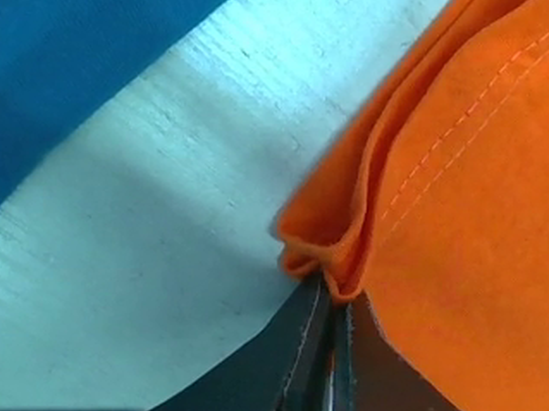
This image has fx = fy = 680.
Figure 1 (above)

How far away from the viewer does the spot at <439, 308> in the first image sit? approximately 16.2 centimetres
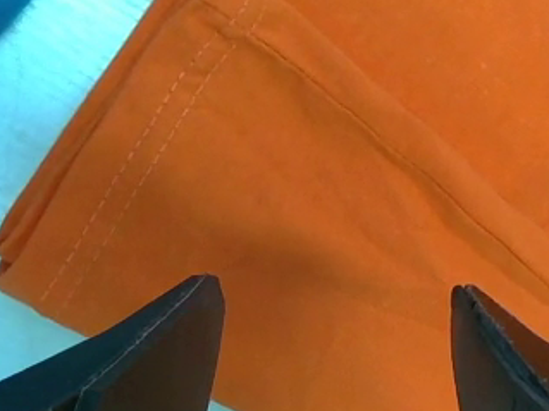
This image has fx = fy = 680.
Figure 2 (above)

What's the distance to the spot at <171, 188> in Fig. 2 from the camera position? approximately 19.0 centimetres
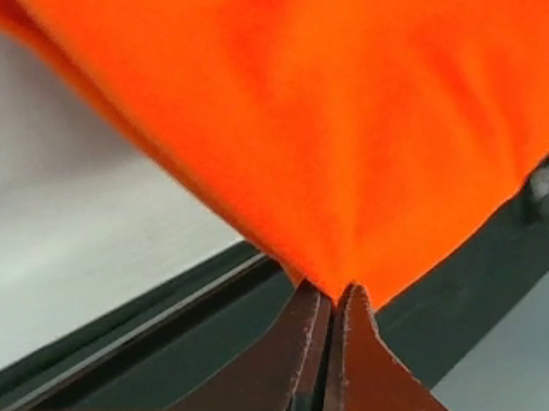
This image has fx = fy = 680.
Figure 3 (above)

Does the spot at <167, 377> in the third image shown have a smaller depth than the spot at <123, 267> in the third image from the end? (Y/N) N
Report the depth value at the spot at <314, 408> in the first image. approximately 8.1 centimetres
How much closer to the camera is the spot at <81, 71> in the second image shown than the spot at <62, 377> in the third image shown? 4.5 centimetres
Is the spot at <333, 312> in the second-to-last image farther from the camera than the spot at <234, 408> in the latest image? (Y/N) Y
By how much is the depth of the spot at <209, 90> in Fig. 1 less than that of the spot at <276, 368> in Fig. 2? 7.7 centimetres
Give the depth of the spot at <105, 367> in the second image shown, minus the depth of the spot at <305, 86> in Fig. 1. -4.6 centimetres
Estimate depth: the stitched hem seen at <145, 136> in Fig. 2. approximately 18.5 centimetres
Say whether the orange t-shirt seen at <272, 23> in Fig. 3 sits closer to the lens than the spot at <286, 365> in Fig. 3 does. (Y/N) N
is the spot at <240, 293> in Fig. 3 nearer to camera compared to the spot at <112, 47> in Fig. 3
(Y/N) N
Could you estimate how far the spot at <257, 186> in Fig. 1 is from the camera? approximately 14.4 centimetres
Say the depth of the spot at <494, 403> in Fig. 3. approximately 46.1 centimetres
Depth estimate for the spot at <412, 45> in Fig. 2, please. approximately 21.0 centimetres
